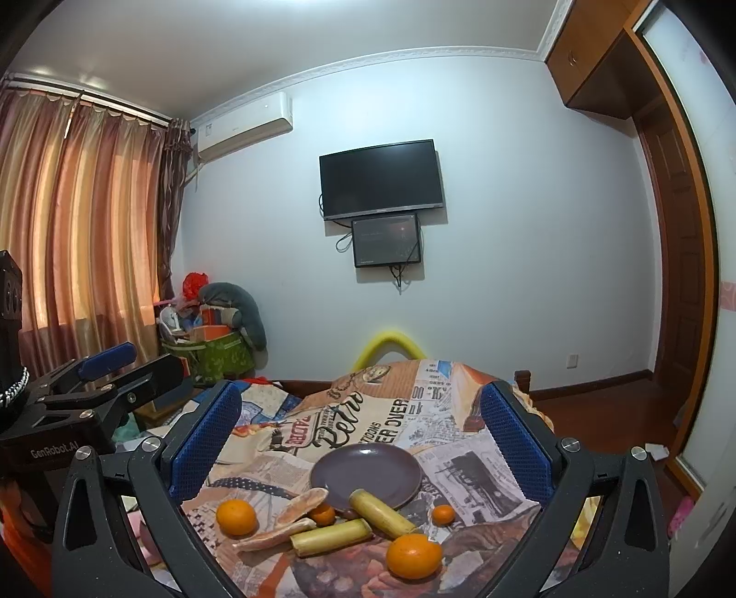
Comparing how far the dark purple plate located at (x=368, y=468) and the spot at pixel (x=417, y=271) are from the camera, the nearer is the dark purple plate located at (x=368, y=468).
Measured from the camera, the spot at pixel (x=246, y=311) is 1.82 metres away.
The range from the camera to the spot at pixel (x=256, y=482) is 0.41 metres.
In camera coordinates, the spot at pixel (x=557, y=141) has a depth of 1.32 metres.
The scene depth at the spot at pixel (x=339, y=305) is 1.81 metres.
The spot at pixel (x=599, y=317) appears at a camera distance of 1.42 metres.
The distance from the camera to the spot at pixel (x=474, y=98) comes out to 1.41 metres.
